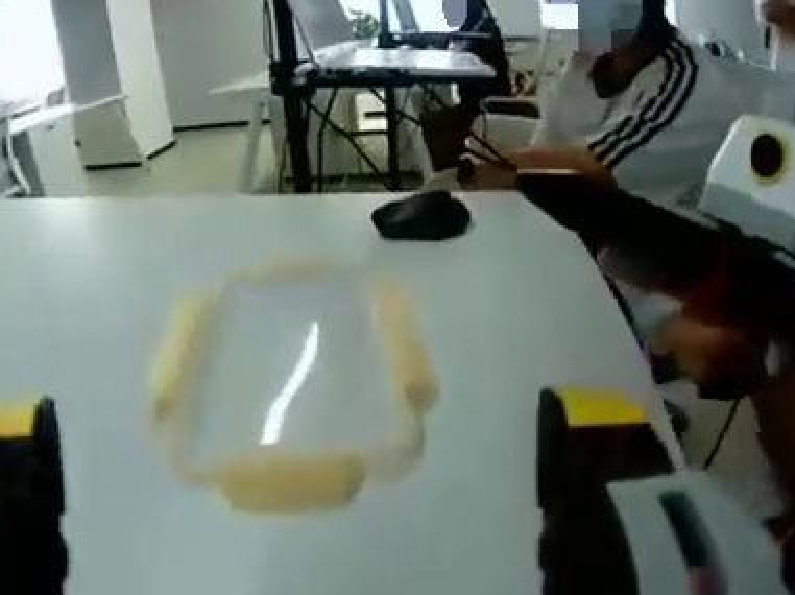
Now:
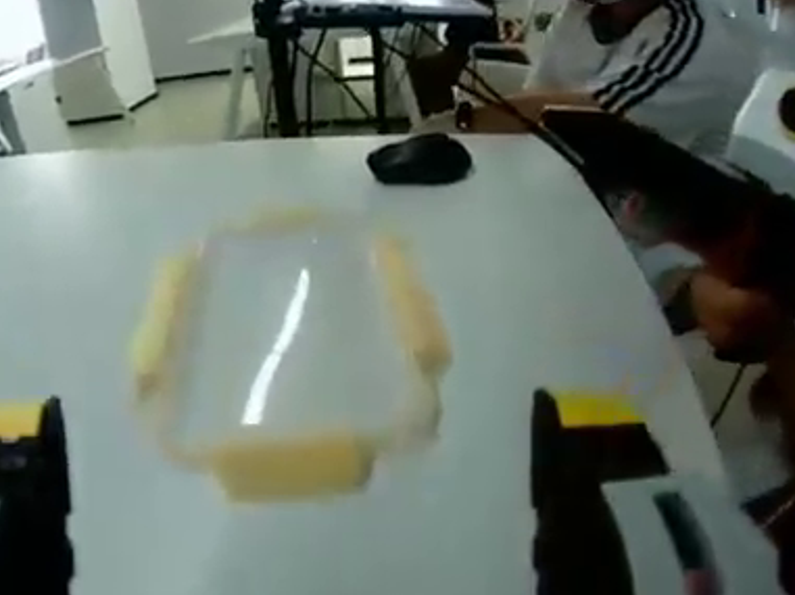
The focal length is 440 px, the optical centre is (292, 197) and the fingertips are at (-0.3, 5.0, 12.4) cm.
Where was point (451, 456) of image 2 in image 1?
[439, 477]
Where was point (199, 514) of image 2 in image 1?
[207, 526]
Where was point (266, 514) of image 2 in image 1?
[270, 527]
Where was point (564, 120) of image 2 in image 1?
[538, 185]
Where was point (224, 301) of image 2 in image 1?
[238, 341]
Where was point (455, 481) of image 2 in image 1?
[439, 499]
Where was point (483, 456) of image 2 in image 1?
[466, 478]
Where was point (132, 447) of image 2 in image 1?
[146, 464]
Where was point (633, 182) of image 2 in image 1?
[606, 237]
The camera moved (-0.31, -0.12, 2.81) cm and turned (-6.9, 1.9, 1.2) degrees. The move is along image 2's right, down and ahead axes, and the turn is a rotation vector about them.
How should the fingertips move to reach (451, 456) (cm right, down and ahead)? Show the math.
In image 1: (439, 477)
Lens distortion: too large to triangulate
Depth by eye ≈ 15.6 cm
Right of the camera ≈ 6.8 cm
Down from the camera ≈ 11.1 cm
Offset = (right, down, depth) - fingertips = (6.8, 11.1, 15.6) - (-0.3, 5.0, 12.4) = (7.1, 6.1, 3.2) cm
Between the fingers? no
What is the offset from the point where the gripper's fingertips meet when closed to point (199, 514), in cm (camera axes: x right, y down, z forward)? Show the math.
In image 1: (207, 526)
Lens distortion: too large to triangulate
Depth by eye ≈ 14.7 cm
Right of the camera ≈ -3.9 cm
Down from the camera ≈ 13.4 cm
Offset = (right, down, depth) - fingertips = (-3.9, 13.4, 14.7) - (-0.3, 5.0, 12.4) = (-3.6, 8.4, 2.3) cm
Between the fingers? no
